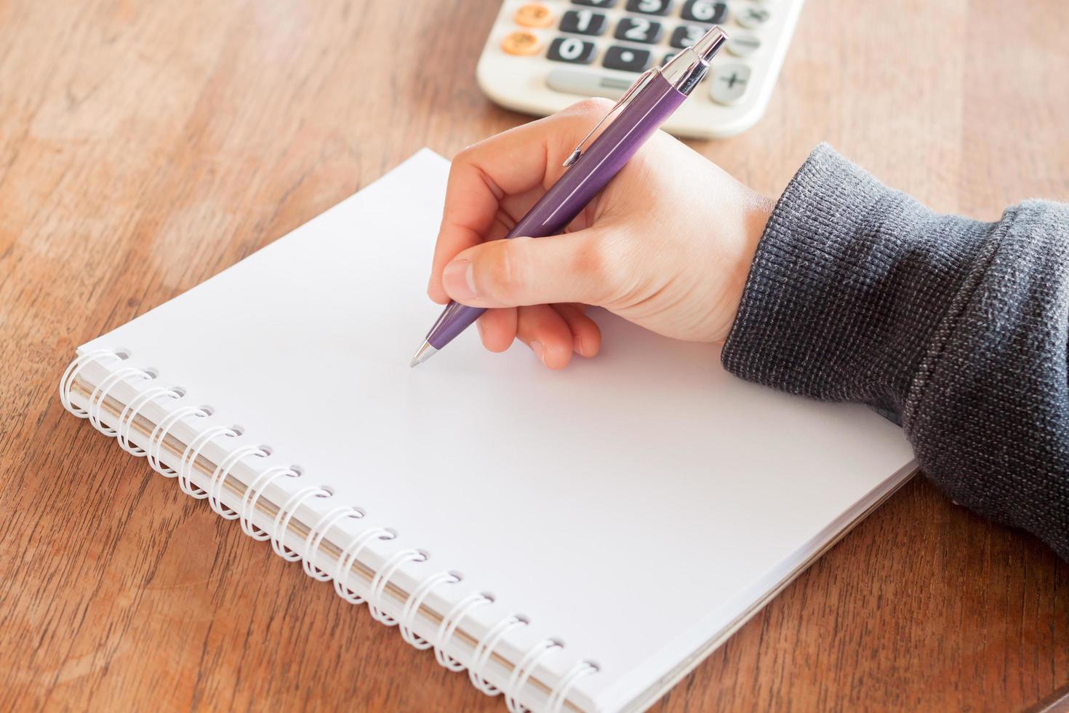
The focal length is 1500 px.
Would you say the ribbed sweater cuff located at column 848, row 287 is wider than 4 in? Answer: No.
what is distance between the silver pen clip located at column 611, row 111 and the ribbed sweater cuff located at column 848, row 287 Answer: 3.4 in.
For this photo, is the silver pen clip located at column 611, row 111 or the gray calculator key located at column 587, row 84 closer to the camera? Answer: The silver pen clip.
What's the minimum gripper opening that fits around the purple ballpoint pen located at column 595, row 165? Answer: 0.5 in.
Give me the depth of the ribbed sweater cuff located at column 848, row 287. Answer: 16.6 in.
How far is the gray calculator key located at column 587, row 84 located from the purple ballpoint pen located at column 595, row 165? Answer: 4.7 in.
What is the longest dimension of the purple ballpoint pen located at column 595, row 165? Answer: 5.1 in.
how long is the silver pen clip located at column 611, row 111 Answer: 1.5 in.
